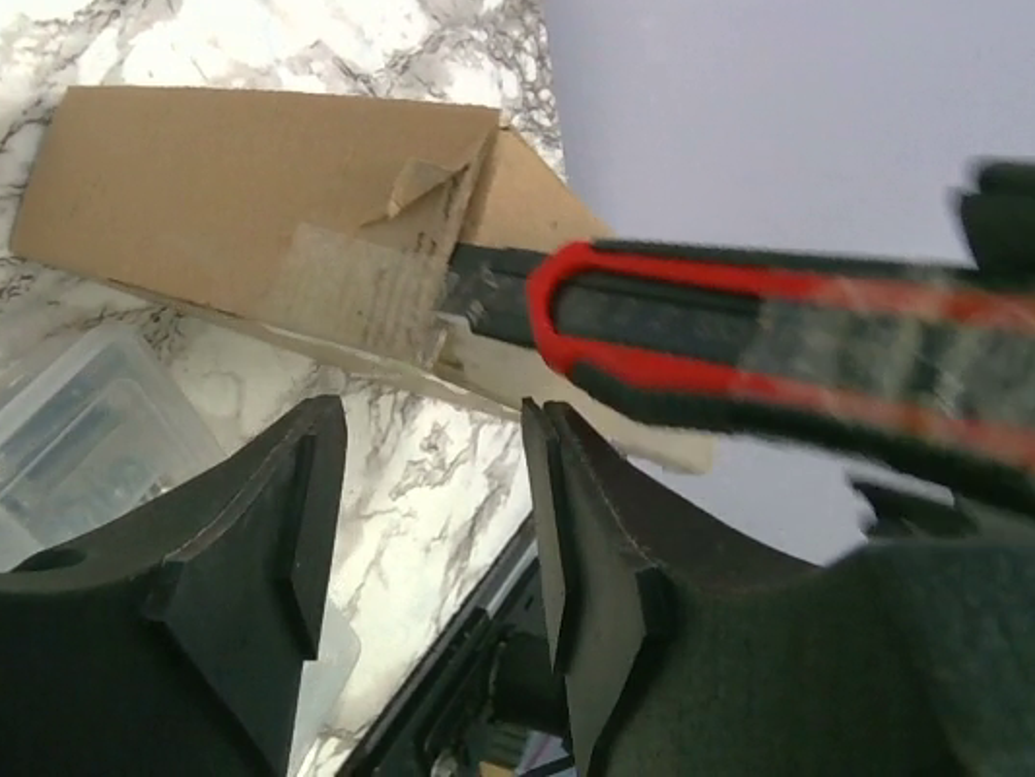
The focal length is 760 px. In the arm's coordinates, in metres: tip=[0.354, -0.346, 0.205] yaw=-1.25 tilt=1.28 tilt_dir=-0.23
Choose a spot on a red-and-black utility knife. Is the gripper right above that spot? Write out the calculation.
Red-and-black utility knife: pixel (933, 370)
Where the gripper would land: (436, 416)
Error right in the image ≈ -0.003 m
Error up in the image ≈ 0.009 m
Image right, in the arm's axes = (cos(yaw), sin(yaw)) = (cos(-1.25), sin(-1.25)) = (0.315, -0.949)
Image up, in the arm's axes = (-sin(yaw), cos(yaw)) = (0.949, 0.315)
Move = error right × image right + error up × image up = -0.003 × (0.315, -0.949) + 0.009 × (0.949, 0.315) = (0.008, 0.006) m
New position = tip + move = (0.354, -0.346) + (0.008, 0.006) = (0.362, -0.340) m
Distance to move = √(0.008² + 0.006²) = 0.010 m
Lined up (within 0.02 m)? 0.010 < 0.02, so yes
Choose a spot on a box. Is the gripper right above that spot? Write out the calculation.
Box: pixel (290, 218)
Where the gripper would land: (436, 416)
Error right in the image ≈ 0.016 m (as if seen from straight overhead; perspective puts the point's pixel left of the landing spot)
Error up in the image ≈ 0.048 m
Image right, in the arm's axes = (cos(yaw), sin(yaw)) = (cos(-1.25), sin(-1.25)) = (0.315, -0.949)
Image up, in the arm's axes = (-sin(yaw), cos(yaw)) = (0.949, 0.315)
Move = error right × image right + error up × image up = 0.016 × (0.315, -0.949) + 0.048 × (0.949, 0.315) = (0.051, 0.000) m
New position = tip + move = (0.354, -0.346) + (0.051, 0.000) = (0.405, -0.346) m
Distance to move = √(0.051² + 0.000²) = 0.051 m
Lined up (within 0.02 m)? 0.051 ≥ 0.02, so no
